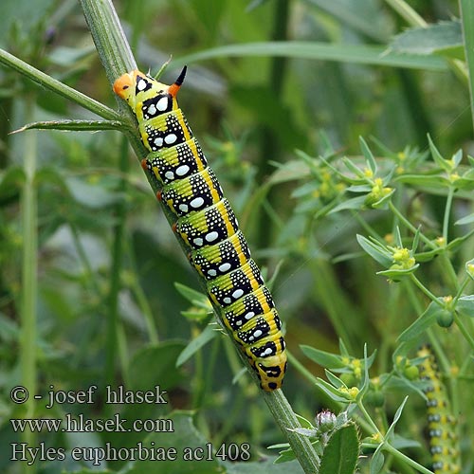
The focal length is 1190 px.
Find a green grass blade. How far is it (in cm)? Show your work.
Position in the image: (322, 54)
Edge pixels: (173, 62), (446, 63)
Span in the image = sqrt((446 - 173)**2 + (63 - 62)**2) = 273 px
True span ~ 8.5 cm
Depth = focal length * true span / span in the image = 1190 * 8.5 / 273 = 37.1 cm
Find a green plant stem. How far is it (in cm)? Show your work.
Position in the image: (117, 271)
Edge pixels: (109, 383), (124, 136)
Span in the image = sqrt((124 - 109)**2 + (383 - 136)**2) = 247 px
True span ~ 7.7 cm
Depth = focal length * true span / span in the image = 1190 * 7.7 / 247 = 37.1 cm
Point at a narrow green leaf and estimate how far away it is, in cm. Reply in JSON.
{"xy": [398, 272], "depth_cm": 23.8}
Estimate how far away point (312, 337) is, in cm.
47.0
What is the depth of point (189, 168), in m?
0.275
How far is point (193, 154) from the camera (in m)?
0.276
